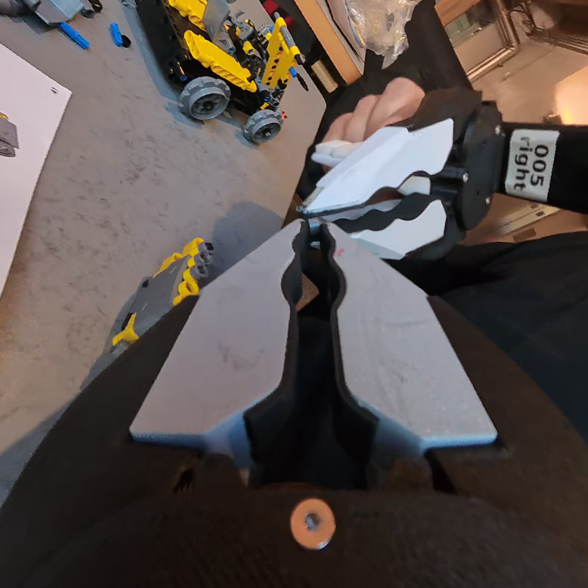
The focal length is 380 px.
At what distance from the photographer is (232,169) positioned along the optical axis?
0.31m

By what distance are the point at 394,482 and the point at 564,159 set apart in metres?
0.21

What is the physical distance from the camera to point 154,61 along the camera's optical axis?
0.937ft

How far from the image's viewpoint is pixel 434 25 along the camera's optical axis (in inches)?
46.66

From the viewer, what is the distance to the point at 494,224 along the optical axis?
4.42 meters

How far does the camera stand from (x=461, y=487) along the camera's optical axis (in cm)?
5.9

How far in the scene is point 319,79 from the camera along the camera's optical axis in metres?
0.74

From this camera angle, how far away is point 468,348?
0.08m

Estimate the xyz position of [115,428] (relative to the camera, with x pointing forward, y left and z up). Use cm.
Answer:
(7.0, 3.0, -2.3)

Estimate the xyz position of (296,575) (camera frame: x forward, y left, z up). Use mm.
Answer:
(49, -1, -33)

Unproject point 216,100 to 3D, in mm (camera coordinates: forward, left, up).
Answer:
(282, 58, 151)

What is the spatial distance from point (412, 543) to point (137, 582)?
3.4cm

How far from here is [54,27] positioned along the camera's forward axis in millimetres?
216

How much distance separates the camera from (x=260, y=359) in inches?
3.17

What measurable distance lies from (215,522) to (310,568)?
14 mm
